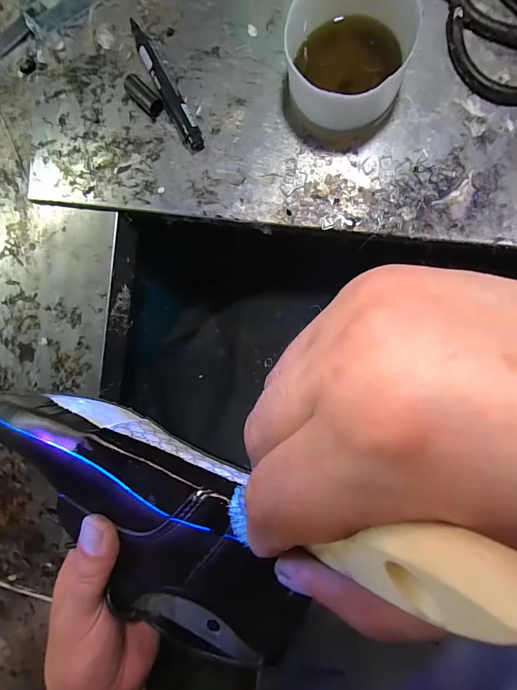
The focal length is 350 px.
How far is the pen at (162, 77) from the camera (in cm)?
31.1
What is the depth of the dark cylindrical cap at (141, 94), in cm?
31.7
